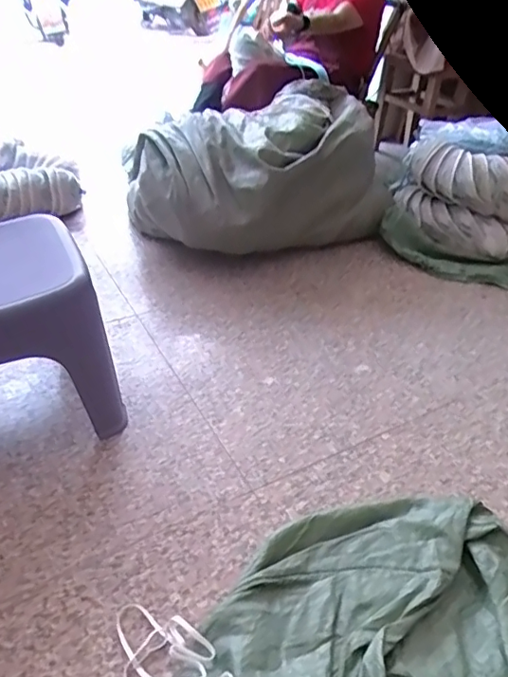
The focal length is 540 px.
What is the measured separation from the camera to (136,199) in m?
1.670

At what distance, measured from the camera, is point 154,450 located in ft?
3.404

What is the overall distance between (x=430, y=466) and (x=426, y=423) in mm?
119

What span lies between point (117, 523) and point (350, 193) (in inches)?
46.03

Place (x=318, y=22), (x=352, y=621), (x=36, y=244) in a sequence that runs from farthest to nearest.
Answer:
(x=318, y=22), (x=36, y=244), (x=352, y=621)

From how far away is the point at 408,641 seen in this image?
79.4cm

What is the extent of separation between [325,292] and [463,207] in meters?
0.565

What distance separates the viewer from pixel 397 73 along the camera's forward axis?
2.471 metres

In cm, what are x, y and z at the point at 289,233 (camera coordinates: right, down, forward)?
(10.4, -30.7, 157.9)

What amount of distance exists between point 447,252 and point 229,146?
2.521ft

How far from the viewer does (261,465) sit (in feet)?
3.393

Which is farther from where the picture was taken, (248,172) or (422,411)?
(248,172)

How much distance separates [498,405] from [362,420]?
32.6 centimetres

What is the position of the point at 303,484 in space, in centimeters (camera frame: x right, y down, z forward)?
(9.3, 27.3, 101.2)

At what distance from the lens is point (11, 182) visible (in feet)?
5.196

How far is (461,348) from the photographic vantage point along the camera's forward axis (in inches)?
54.23

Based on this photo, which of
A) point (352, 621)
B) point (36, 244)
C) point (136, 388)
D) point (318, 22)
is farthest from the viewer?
point (318, 22)

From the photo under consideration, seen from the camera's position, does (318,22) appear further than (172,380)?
Yes

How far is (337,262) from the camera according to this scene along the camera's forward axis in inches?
65.84

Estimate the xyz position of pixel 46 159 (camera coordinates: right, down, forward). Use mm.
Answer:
(-683, -590, 1778)

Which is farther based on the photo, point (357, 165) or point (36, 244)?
point (357, 165)

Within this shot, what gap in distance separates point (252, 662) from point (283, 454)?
396 millimetres

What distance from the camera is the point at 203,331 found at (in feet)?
4.471
